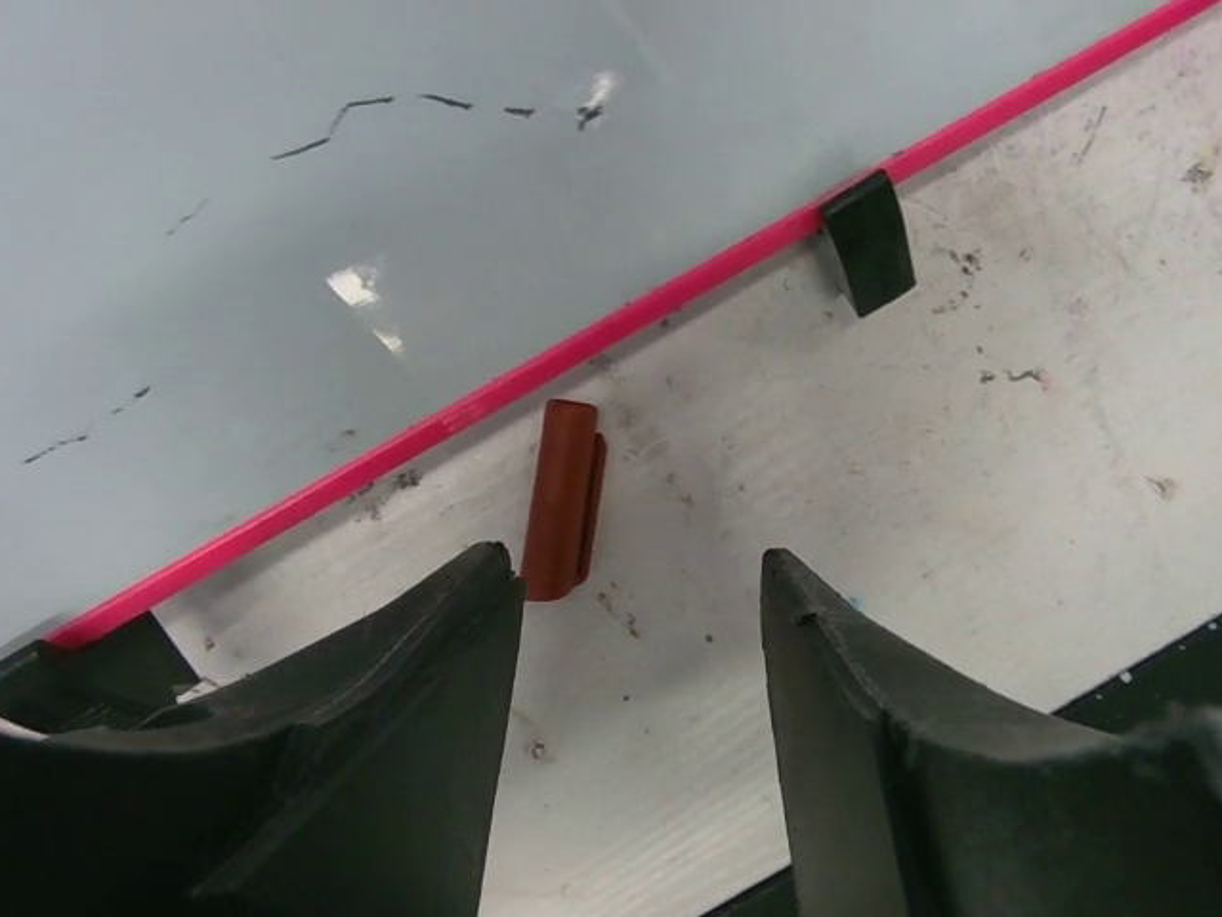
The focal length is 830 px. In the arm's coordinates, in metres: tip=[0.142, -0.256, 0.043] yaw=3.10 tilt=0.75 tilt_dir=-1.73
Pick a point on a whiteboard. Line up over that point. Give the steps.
Whiteboard: at (180, 300)
Going straight down, the gripper lands at: (623, 525)
Gap right in the picture ≈ -0.061 m
Gap up in the picture ≈ 0.044 m
Picture right, in the arm's axes = (cos(yaw), sin(yaw)) = (cos(3.10), sin(3.10)) = (-0.999, 0.042)
Picture up, in the arm's axes = (-sin(yaw), cos(yaw)) = (-0.042, -0.999)
Move = gap right · picture right + gap up · picture up = -0.061 · (-0.999, 0.042) + 0.044 · (-0.042, -0.999) = (0.059, -0.047) m
New position = tip + move = (0.142, -0.256) + (0.059, -0.047) = (0.201, -0.303) m
Distance to move = √(0.059² + (-0.047)²) = 0.075 m
Lined up already (within 0.02 m)? 0.075 ≥ 0.02, so no
